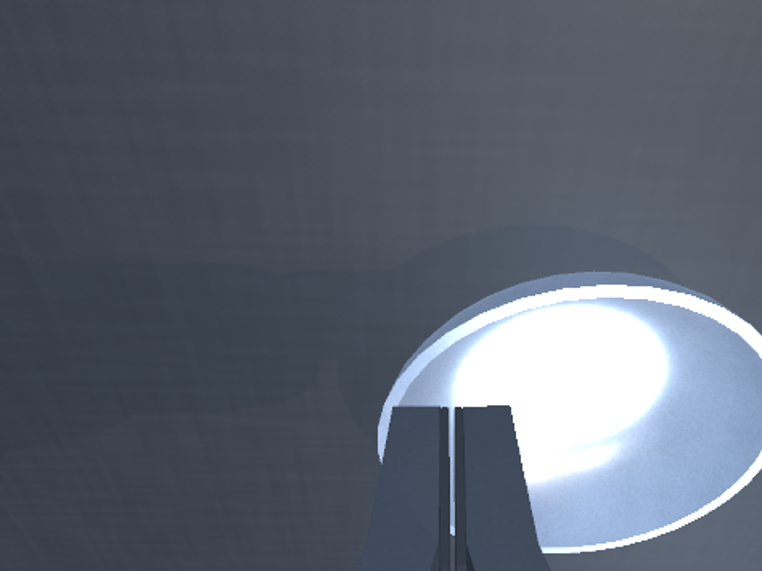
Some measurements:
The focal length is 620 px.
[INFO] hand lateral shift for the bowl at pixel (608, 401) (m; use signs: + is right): +0.044
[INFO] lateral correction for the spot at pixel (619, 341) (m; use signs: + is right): +0.044
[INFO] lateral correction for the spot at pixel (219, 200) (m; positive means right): -0.051
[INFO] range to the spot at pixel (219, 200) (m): 0.136
